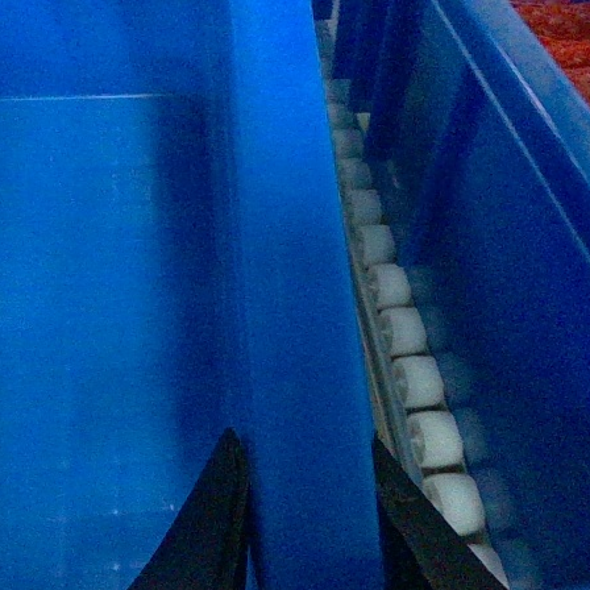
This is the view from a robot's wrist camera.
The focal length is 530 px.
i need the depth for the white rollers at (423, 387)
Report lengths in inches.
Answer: 11.8 in.
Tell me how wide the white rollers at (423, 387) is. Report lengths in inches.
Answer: 1.1 in.
